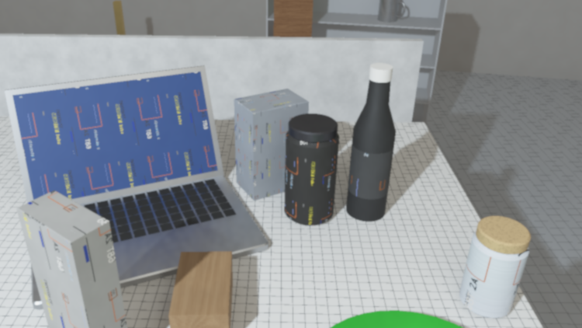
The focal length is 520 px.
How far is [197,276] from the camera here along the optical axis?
593mm

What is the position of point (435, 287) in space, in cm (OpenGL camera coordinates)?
(18.2, -15.5, -66.1)

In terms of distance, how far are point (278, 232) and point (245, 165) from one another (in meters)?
0.13

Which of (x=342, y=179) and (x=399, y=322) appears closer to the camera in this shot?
(x=399, y=322)

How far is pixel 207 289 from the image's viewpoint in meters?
0.57

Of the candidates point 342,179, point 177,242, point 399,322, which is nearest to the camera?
point 399,322

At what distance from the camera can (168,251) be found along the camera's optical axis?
0.69 m

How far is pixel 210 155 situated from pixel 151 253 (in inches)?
8.90

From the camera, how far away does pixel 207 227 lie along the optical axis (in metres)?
0.74

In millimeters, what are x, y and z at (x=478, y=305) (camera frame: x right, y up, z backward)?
(216, -164, -610)

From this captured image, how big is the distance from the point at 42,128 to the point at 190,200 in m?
0.24

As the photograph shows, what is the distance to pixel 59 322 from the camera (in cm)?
51.6

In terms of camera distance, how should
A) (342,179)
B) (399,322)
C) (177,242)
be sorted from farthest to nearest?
(342,179)
(177,242)
(399,322)

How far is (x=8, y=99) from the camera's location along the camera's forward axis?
736 mm

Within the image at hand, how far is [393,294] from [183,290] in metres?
0.26

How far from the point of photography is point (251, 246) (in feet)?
2.30

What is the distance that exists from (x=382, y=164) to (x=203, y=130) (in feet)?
0.99

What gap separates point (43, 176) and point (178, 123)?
21.8 centimetres

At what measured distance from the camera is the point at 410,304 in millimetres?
633

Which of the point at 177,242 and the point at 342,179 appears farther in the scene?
the point at 342,179

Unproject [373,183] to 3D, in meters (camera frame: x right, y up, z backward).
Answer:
(0.118, -0.028, -0.748)

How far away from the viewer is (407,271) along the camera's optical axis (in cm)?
68.5
